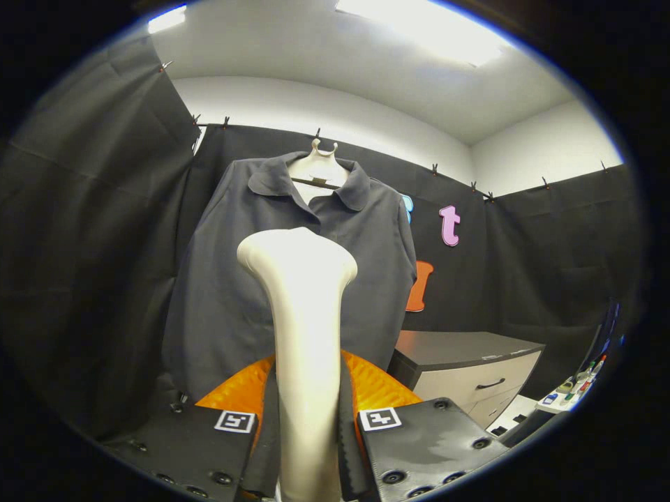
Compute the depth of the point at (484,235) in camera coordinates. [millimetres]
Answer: 1421 mm.
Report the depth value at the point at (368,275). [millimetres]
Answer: Estimated at 440 mm.
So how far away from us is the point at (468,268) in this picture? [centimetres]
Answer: I'd estimate 133.1 cm.
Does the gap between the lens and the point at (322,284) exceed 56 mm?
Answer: Yes
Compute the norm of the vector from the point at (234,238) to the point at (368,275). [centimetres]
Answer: Close to 26.4 cm.
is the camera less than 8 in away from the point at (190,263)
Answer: No
